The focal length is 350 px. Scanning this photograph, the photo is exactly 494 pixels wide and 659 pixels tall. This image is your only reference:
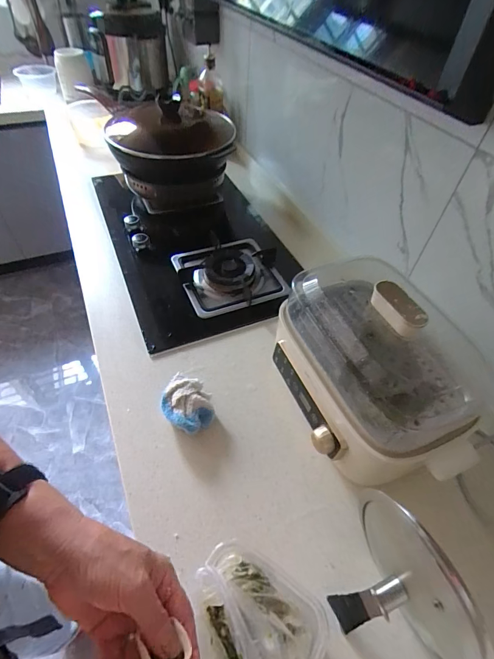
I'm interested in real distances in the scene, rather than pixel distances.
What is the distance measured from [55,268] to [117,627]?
6.860 feet

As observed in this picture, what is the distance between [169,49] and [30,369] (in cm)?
166.5

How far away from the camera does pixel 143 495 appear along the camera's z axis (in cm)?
50.8

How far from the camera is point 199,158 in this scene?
2.898 feet

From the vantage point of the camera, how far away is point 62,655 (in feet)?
3.231

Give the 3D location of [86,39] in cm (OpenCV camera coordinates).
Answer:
(-71.9, -129.3, 154.8)

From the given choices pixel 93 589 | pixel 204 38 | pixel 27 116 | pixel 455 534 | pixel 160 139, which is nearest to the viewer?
pixel 93 589

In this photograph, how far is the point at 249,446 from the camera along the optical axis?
0.574 meters

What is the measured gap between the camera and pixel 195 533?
1.583 feet

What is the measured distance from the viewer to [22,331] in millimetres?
1738

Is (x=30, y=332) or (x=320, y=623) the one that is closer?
(x=320, y=623)

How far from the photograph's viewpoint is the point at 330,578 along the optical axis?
18.08 inches

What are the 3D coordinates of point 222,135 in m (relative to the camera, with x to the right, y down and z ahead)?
(-0.071, -0.555, 0.993)

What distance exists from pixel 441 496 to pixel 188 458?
15.84 inches

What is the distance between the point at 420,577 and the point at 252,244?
2.414ft

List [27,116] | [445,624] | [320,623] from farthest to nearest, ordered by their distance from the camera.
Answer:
[27,116] > [320,623] > [445,624]

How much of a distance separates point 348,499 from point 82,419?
49.69 inches

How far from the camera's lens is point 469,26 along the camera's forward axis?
39.2 centimetres

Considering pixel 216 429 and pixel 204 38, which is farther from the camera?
pixel 204 38

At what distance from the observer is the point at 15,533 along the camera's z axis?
276 millimetres

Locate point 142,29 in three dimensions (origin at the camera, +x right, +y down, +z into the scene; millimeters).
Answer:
(-423, -1209, 1398)

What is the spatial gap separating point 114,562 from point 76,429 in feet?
4.288

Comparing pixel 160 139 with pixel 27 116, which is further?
pixel 27 116
